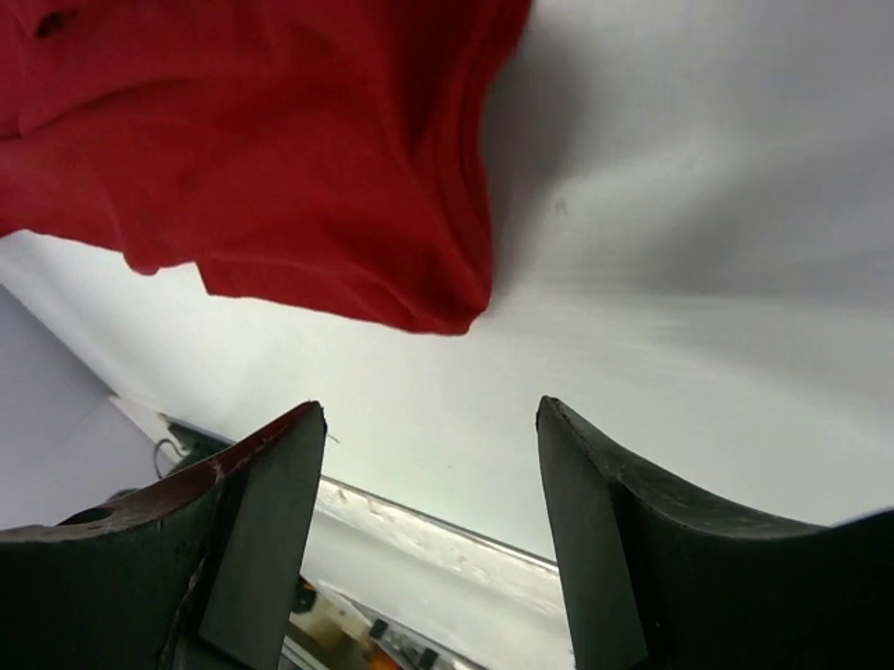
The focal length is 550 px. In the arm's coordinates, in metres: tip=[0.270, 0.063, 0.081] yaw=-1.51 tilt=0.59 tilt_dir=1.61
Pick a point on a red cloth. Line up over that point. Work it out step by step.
Red cloth: at (284, 145)
Where the gripper would land: (534, 282)
Gap right in the picture ≈ -0.087 m
Gap up in the picture ≈ 0.030 m
Picture right, in the arm's axes = (cos(yaw), sin(yaw)) = (cos(-1.51), sin(-1.51)) = (0.061, -0.998)
Picture up, in the arm's axes = (-sin(yaw), cos(yaw)) = (0.998, 0.061)
Move = gap right × picture right + gap up × picture up = -0.087 × (0.061, -0.998) + 0.030 × (0.998, 0.061) = (0.025, 0.089) m
Target = tip + move = (0.270, 0.063) + (0.025, 0.089) = (0.295, 0.152) m
Length of the move = √(0.025² + 0.089²) = 0.092 m
Lined up before moving (within 0.02 m)? 0.092 ≥ 0.02, so no
